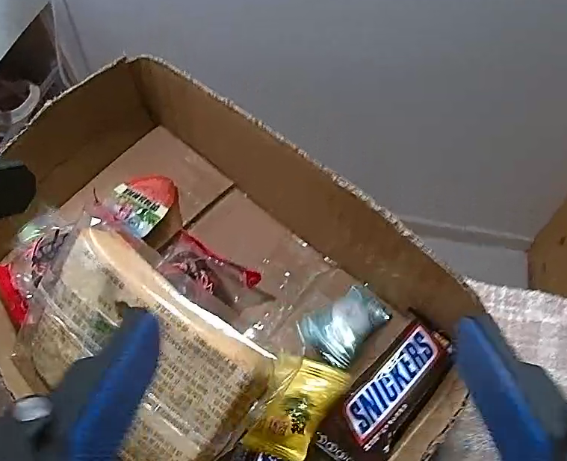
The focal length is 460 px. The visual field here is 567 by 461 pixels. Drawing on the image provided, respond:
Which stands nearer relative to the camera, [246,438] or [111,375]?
[111,375]

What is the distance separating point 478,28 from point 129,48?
55.8 cm

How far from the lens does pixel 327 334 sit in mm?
224

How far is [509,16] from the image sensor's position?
1.625 ft

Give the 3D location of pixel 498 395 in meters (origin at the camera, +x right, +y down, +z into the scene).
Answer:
(0.045, 0.036, 0.086)

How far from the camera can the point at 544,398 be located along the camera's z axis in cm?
7.8

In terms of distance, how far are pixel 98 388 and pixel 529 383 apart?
87 mm

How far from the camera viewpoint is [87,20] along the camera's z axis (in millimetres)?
670

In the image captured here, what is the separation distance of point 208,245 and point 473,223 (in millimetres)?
815

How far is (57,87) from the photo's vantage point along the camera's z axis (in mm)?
759

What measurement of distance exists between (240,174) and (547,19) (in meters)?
0.48

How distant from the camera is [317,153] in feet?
2.80

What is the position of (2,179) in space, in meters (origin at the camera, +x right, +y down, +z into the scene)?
(-0.094, -0.015, 0.132)

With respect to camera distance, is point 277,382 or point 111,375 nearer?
point 111,375

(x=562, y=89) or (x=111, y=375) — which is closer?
(x=111, y=375)

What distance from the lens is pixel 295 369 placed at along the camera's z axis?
20.3 cm

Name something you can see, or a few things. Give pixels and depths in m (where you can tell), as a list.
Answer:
- yellow packet (299, 407): 0.190 m
- wrapped bread pack (169, 366)
- shallow cardboard box (273, 142): 0.223 m

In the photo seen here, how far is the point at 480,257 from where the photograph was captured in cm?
97.7
